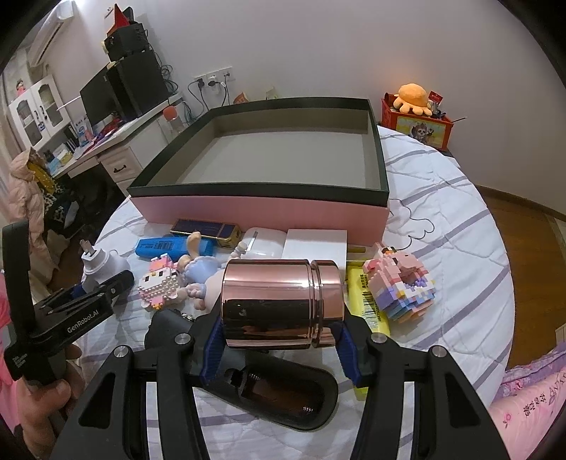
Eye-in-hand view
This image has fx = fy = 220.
Which one's nearer, pixel x=410, y=273 or pixel x=292, y=291?
Pixel x=292, y=291.
Note to self: check how much farther pixel x=115, y=112 is from the camera than pixel x=197, y=239. (in metres)
0.840 m.
Could you check if pixel x=113, y=159 is closer to the camera than 0.44 m? Yes or no?
No.
Depth estimate for pixel x=184, y=418, please. (in metres)
0.039 m.
